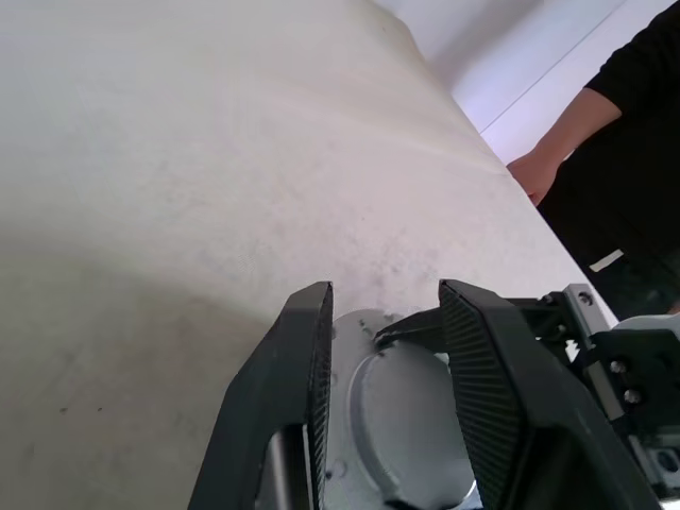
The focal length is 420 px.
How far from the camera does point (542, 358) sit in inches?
2.68

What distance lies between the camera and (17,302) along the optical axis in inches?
5.07

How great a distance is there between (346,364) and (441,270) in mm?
169

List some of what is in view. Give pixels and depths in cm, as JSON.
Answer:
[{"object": "housing", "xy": [408, 425], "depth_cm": 13.8}]

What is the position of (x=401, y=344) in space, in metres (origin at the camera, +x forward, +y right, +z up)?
(0.167, 0.025, -0.035)

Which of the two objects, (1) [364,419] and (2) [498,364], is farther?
(1) [364,419]

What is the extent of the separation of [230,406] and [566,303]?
148 mm

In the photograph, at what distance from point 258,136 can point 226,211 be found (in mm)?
77

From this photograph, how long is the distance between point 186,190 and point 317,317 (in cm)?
14.3

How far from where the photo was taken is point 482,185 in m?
0.506

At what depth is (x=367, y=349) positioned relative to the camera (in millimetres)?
164

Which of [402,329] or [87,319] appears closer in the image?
[87,319]

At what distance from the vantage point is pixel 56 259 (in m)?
0.143

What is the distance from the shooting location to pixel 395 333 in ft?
0.553

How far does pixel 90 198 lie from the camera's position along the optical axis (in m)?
0.165

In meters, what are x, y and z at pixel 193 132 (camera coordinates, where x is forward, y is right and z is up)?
(0.225, -0.078, 0.068)

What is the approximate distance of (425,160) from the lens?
422mm

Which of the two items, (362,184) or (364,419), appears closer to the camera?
(364,419)
